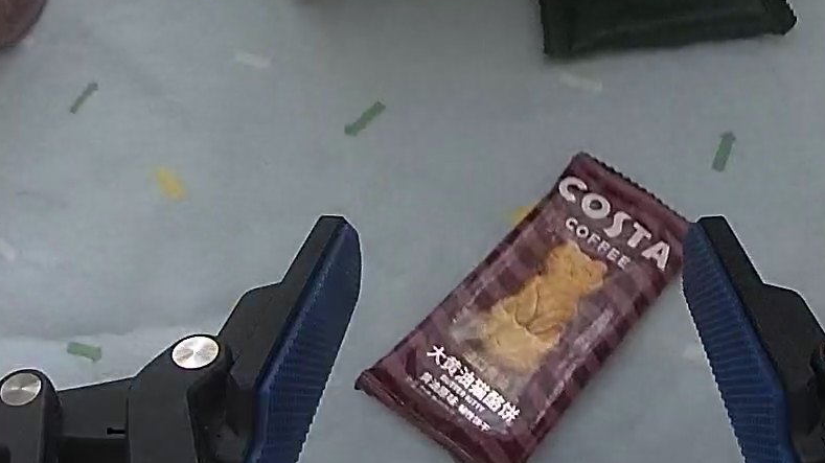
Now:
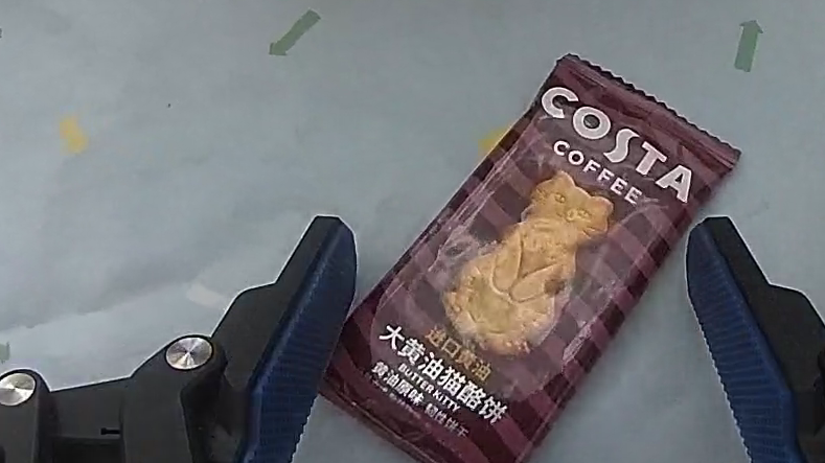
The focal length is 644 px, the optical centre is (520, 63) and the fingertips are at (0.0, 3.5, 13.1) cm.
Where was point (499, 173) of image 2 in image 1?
[523, 240]
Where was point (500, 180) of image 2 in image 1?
[523, 244]
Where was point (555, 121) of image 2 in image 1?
[568, 203]
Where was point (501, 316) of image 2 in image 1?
[519, 343]
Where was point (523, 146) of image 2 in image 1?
[542, 221]
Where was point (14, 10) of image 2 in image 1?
[108, 69]
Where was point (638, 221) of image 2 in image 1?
[626, 280]
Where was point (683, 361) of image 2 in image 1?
[656, 388]
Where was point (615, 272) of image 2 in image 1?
[606, 318]
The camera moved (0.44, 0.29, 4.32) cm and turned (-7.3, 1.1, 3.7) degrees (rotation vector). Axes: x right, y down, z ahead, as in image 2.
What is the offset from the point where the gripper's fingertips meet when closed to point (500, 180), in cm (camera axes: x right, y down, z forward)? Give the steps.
In image 1: (523, 244)
Lens distortion: too large to triangulate
Estimated depth ≈ 12.8 cm
Right of the camera = (x - centre x) × depth / focal length = (500 - 520) × 12.8 / 644 = -0.4 cm
Down from the camera = (y - centre y) × depth / focal length = (180 - 63) × 12.8 / 644 = 2.3 cm
Offset = (right, down, depth) - fingertips = (-0.4, 2.3, 12.8) - (0.0, 3.5, 13.1) = (-0.4, -1.2, -0.3) cm
Between the fingers? maybe
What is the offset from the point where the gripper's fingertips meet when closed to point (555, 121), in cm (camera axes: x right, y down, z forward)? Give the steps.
In image 1: (568, 203)
Lens distortion: small
With the camera's turn undone = (568, 203) rotated by (7.3, -1.1, -3.7) degrees = (561, 116)
Shift in x = 561 - 555 = 6 px, too small to triangulate
Estimated depth ≈ 13.5 cm
Right of the camera = (x - centre x) × depth / focal length = (555 - 520) × 13.5 / 644 = 0.7 cm
Down from the camera = (y - centre y) × depth / focal length = (121 - 63) × 13.5 / 644 = 1.2 cm
Offset = (right, down, depth) - fingertips = (0.7, 1.2, 13.5) - (0.0, 3.5, 13.1) = (0.7, -2.3, 0.4) cm
Between the fingers? no
